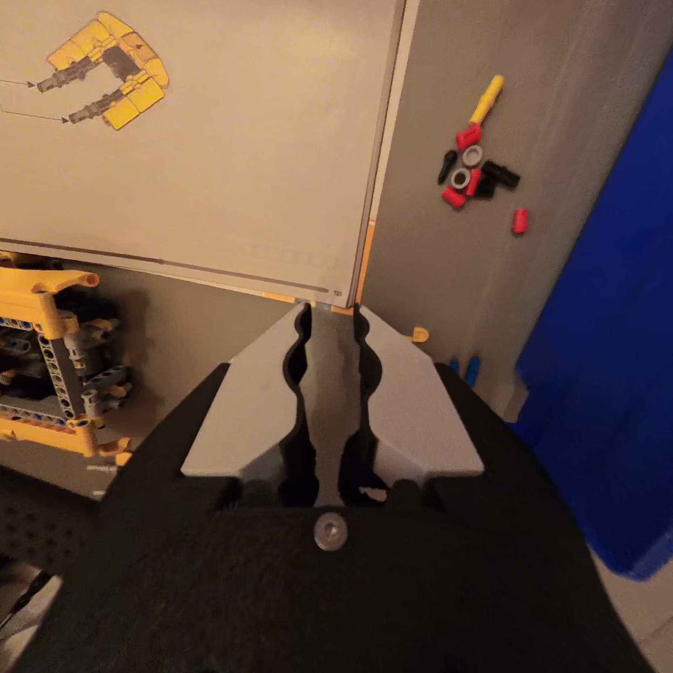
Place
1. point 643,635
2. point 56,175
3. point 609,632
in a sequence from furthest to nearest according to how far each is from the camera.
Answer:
1. point 643,635
2. point 56,175
3. point 609,632

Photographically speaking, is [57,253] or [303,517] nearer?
[303,517]

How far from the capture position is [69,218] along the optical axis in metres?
0.162

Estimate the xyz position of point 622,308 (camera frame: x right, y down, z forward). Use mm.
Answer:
(91, -9, 90)

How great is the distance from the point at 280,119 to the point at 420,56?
0.207 feet

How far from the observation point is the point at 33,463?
0.270 meters

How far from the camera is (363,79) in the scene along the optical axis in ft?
0.392

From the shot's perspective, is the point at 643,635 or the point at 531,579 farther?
the point at 643,635

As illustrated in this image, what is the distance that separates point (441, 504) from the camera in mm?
58

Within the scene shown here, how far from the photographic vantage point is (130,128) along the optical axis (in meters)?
0.140

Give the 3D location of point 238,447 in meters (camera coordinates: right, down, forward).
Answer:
(-0.024, 0.027, 0.068)

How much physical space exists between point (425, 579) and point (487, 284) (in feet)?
0.433

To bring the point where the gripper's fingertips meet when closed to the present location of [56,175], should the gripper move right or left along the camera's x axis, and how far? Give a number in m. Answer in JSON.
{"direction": "left", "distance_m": 0.151}

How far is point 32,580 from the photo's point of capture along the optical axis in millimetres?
346

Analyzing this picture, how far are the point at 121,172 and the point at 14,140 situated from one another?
0.187 ft

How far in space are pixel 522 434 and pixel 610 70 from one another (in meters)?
0.147

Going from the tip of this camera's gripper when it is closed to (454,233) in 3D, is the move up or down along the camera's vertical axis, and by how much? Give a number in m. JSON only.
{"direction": "up", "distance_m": 0.034}

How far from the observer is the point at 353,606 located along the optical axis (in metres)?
0.041

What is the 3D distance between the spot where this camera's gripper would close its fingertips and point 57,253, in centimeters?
17.1

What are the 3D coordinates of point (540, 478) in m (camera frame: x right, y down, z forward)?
(0.044, 0.031, 0.061)

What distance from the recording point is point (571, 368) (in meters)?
0.106

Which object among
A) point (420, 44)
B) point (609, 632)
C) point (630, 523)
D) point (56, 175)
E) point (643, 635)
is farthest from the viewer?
point (643, 635)

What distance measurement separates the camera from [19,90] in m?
0.138

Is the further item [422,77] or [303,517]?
[422,77]

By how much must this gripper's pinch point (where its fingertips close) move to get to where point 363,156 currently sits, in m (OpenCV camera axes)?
(0.013, -0.068, -0.023)

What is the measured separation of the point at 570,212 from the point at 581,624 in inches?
5.71
